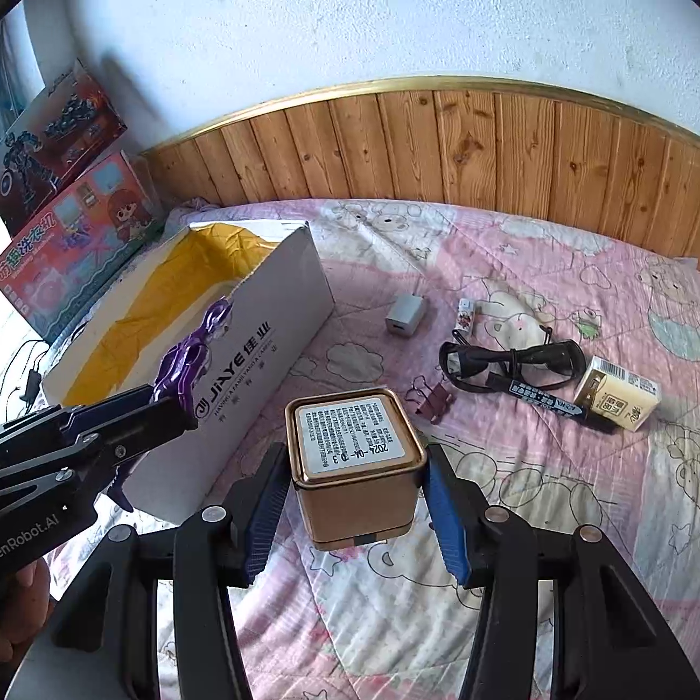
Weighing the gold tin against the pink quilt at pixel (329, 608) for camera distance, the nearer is the gold tin.
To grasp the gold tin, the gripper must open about five centimetres.
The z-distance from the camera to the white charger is thirty-five centimetres.
